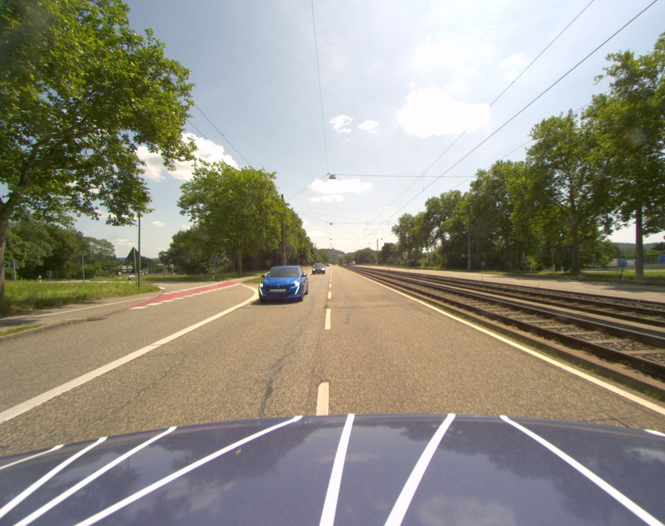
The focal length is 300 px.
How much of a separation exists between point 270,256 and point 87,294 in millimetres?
57316

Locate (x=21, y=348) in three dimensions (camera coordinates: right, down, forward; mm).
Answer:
(-6787, 1878, 6981)

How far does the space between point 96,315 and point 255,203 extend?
27.3m

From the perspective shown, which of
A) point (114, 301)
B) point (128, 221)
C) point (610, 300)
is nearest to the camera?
point (610, 300)

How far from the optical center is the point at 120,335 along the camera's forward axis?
784 cm

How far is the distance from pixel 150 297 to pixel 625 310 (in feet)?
68.3

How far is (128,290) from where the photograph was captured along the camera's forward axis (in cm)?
2001

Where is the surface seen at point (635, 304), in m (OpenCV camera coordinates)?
(11.48, 1.57, 10.45)

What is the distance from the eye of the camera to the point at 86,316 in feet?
36.2

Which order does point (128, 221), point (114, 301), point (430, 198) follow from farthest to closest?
point (430, 198)
point (128, 221)
point (114, 301)

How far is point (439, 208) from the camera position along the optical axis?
69.5 meters

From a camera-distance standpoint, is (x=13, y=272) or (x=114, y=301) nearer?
(x=114, y=301)

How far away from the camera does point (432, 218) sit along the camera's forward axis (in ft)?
236

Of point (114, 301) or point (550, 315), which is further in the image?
point (114, 301)

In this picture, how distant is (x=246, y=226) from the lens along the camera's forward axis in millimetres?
36625

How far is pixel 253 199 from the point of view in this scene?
3474 cm

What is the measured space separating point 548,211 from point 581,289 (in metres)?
21.1

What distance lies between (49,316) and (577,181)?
1468 inches

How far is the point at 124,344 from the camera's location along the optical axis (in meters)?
6.80

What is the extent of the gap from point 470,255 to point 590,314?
152 feet

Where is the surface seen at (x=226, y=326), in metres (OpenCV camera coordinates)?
(-2.84, 1.74, 8.27)

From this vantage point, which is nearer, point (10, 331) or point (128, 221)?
point (10, 331)

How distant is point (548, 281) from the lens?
23660 mm
